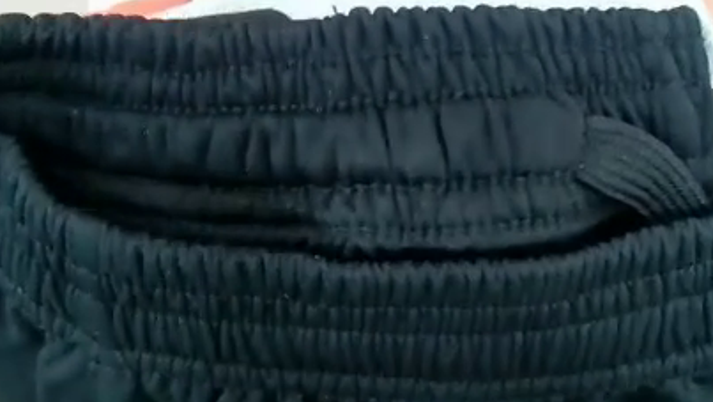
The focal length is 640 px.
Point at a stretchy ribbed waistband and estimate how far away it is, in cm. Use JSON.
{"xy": [402, 124], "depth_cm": 9.0}
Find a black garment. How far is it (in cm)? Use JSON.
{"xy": [406, 257], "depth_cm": 9.5}
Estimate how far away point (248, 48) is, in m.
0.09
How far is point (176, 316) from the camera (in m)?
0.10
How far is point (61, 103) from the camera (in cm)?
9.1
